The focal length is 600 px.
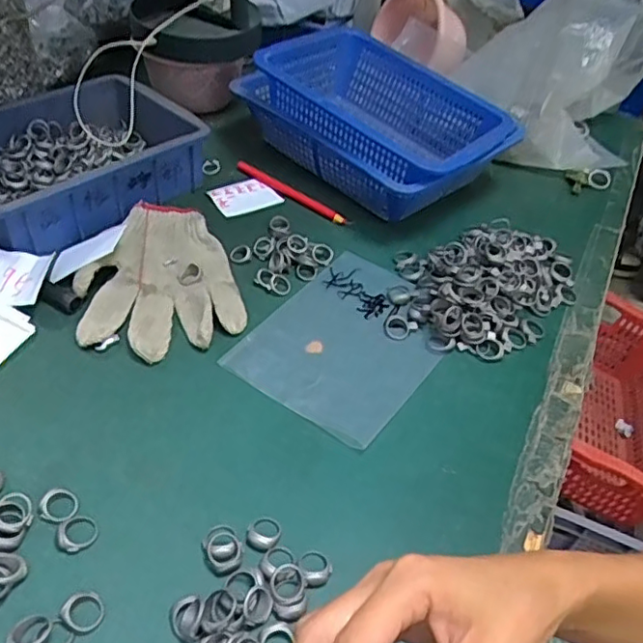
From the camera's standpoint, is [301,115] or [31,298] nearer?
[31,298]

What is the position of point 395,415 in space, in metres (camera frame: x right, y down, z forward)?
(0.058, 0.075, 0.476)

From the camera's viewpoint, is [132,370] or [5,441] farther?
[132,370]

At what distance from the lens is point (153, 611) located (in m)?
0.362

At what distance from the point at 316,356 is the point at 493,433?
0.160 m

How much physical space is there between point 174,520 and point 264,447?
8.2 cm

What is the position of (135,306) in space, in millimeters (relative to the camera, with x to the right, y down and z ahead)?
(-165, -13, 534)

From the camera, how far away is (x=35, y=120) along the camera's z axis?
0.684m

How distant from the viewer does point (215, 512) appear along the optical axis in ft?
1.340

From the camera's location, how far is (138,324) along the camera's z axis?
0.514 m

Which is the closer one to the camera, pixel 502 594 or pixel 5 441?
pixel 502 594

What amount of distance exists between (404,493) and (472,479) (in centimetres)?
5.4

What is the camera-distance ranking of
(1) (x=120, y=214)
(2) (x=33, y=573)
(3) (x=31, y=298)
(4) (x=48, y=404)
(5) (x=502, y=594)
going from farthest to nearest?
(1) (x=120, y=214)
(3) (x=31, y=298)
(4) (x=48, y=404)
(2) (x=33, y=573)
(5) (x=502, y=594)

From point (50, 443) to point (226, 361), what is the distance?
0.481 ft

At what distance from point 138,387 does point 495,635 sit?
1.082 feet

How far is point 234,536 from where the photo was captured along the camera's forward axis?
392 millimetres

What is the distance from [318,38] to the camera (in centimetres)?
79.6

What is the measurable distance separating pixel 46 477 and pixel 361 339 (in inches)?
10.96

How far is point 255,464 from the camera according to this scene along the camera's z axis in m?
0.437

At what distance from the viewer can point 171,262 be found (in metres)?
0.592

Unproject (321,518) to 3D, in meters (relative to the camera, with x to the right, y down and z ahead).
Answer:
(0.000, 0.136, 0.415)

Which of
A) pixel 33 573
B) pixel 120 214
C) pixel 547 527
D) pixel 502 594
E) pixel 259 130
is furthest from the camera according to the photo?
pixel 259 130

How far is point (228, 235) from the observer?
63.0 cm
